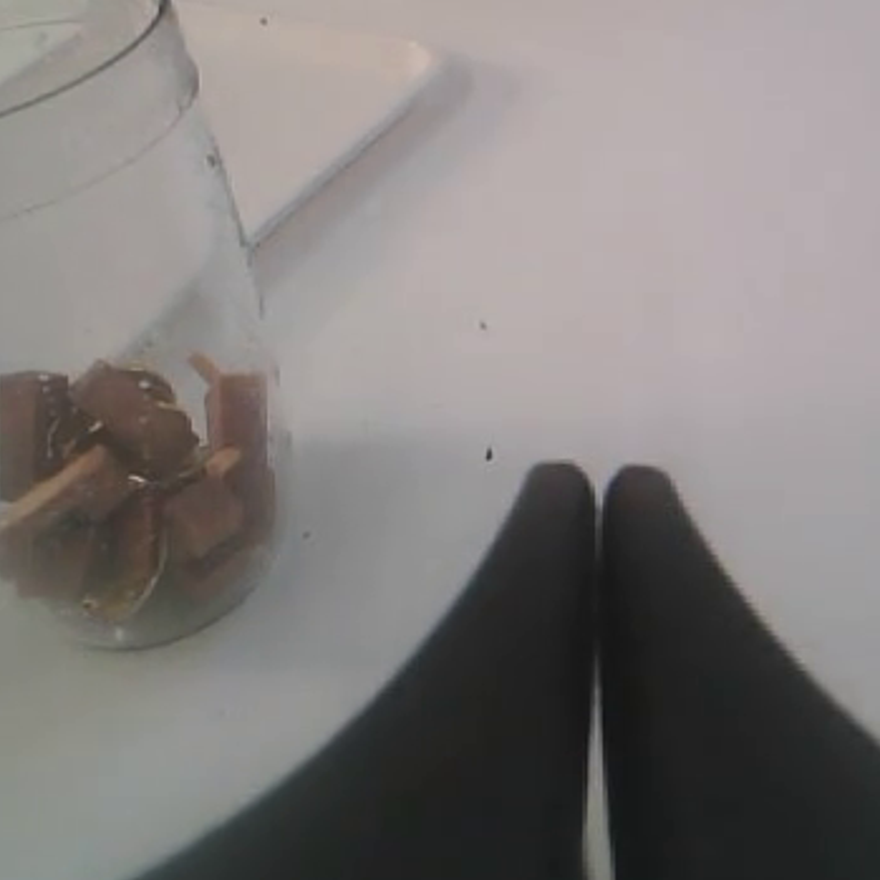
Gripper needs to go left or right to reach the measuring cup at column 28, row 291?
Looks like left.
What side-to-side motion aligns the claw with the tray at column 321, row 89?
Roughly 0.107 metres to the left.
Along the line the hand is pointing, how far ahead of the fingertips does the measuring cup at column 28, row 291 lie?
About 0.116 metres along the axis.
What is the depth gap between the gripper fingertips and the tray at column 321, row 89, along the approach direction only?
That'd be 0.426 metres.
